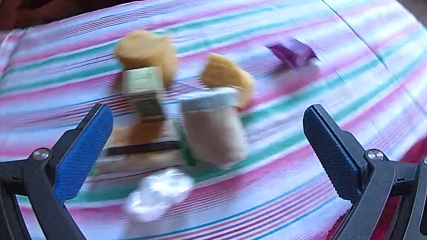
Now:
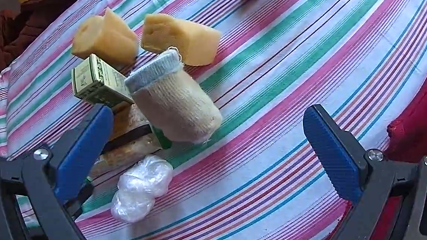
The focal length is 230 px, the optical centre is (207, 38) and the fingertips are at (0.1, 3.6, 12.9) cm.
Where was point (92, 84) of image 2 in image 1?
[149, 92]
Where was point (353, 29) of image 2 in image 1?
[354, 114]
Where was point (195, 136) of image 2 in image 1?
[224, 160]
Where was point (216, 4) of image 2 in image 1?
[255, 63]
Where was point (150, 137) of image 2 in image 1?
[178, 152]
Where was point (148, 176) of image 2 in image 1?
[172, 184]
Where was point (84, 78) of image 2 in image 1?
[140, 84]
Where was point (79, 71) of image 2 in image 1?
[136, 75]
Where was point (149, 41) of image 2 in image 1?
[210, 75]
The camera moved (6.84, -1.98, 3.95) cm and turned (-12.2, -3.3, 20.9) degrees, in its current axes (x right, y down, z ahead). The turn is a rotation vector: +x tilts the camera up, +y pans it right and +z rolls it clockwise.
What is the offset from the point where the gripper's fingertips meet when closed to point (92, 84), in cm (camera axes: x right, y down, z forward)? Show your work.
In image 1: (149, 92)
Lens distortion: too large to triangulate
Depth ≈ 17.2 cm
Right of the camera ≈ -9.6 cm
Down from the camera ≈ 3.8 cm
From the fingertips = (right, down, depth) - fingertips = (-9.6, 3.8, 17.2) - (0.1, 3.6, 12.9) = (-9.7, 0.2, 4.3) cm
Between the fingers? no
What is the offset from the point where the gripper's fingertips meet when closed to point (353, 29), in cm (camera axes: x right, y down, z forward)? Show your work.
In image 1: (354, 114)
Lens distortion: too large to triangulate
Depth ≈ 19.5 cm
Right of the camera ≈ 14.5 cm
Down from the camera ≈ -0.9 cm
From the fingertips = (right, down, depth) - fingertips = (14.5, -0.9, 19.5) - (0.1, 3.6, 12.9) = (14.4, -4.5, 6.6) cm
Between the fingers? no
